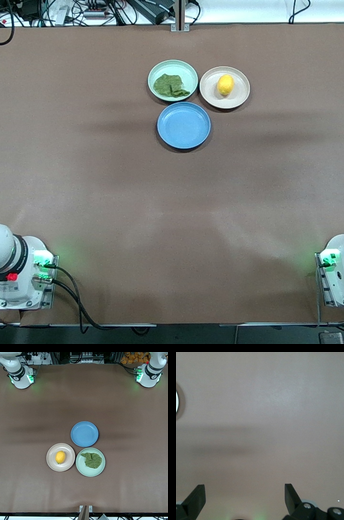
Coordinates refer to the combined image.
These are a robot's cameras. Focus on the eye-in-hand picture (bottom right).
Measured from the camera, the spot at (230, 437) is 23.5 inches away.
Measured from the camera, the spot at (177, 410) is 22.5 inches away.
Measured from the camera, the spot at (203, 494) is 5.6 inches away.
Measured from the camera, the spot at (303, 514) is 3.8 inches away.
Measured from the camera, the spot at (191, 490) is 25.2 inches away.
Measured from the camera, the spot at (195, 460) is 24.2 inches away.
